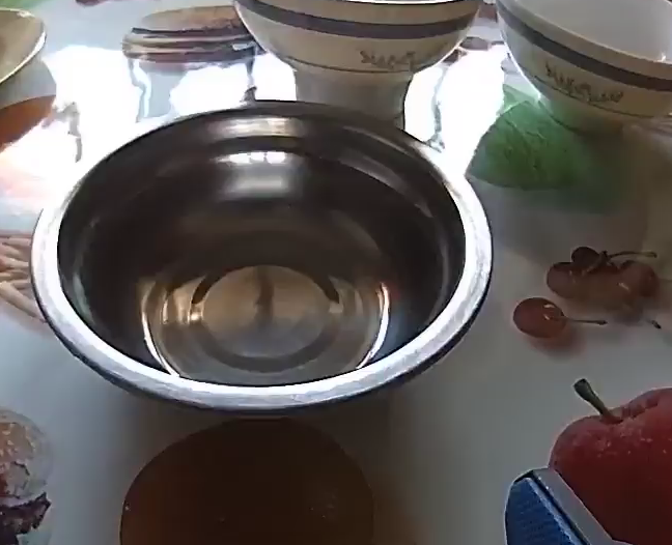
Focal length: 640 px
[request] What's the front-to-back distance from the spot at (x=580, y=479) to the spot at (x=521, y=281), relative to the camera?
[reply] ~5.3 cm
[request] Work out how far the spot at (x=378, y=124) is from the camera's viewpoint.
[reply] ~20.9 cm
[request] Less than 10 cm from the camera: is that where the spot at (x=387, y=153) is?
[reply] no
[request] depth of the spot at (x=251, y=10)
[reply] ~22.9 cm
[request] Does the camera see the spot at (x=379, y=219) from a shorter distance than the spot at (x=164, y=520)?
[reply] no
